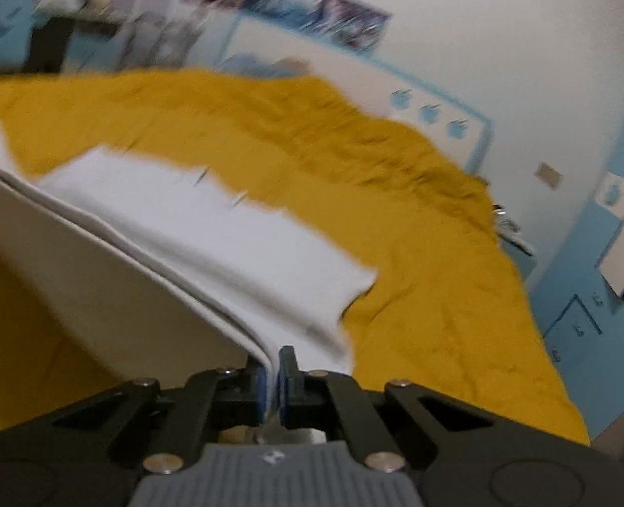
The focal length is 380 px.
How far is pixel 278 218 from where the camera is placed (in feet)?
2.149

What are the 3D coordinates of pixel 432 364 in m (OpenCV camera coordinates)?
(0.155, 0.139, 0.452)

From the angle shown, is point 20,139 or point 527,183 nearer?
point 20,139

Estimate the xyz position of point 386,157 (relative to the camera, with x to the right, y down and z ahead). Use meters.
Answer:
(0.293, -0.369, 1.418)

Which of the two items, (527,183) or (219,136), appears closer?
(219,136)

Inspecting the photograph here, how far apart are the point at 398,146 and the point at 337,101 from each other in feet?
1.133

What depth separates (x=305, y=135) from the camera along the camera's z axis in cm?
138.8

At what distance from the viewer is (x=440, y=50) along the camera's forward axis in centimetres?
175.9

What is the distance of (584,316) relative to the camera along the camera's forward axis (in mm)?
1499

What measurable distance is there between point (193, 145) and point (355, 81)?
1.388 m

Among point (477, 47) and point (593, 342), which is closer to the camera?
point (593, 342)

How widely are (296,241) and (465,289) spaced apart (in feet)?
1.240

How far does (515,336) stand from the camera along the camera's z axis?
0.663m

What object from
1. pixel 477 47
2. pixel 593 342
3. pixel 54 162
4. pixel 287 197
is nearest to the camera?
pixel 54 162

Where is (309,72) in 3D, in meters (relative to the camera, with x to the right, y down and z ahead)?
(0.001, -1.004, 1.933)

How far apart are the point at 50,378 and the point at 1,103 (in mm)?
748

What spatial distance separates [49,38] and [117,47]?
59.2 centimetres

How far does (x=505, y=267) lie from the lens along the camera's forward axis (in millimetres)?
1063

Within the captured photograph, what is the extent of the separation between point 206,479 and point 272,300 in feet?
1.194

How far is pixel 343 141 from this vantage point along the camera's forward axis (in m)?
1.442

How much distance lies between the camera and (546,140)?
1774mm

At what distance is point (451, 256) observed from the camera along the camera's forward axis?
887 mm

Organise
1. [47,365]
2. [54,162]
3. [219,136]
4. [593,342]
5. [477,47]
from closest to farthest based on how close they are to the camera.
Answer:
[47,365] → [54,162] → [219,136] → [593,342] → [477,47]
